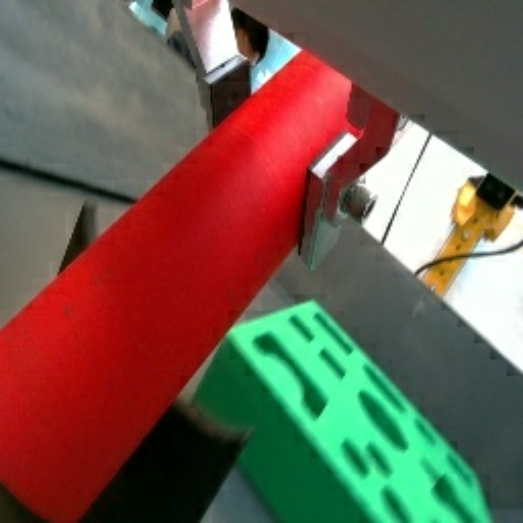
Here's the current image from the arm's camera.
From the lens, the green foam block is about 21.1cm away.
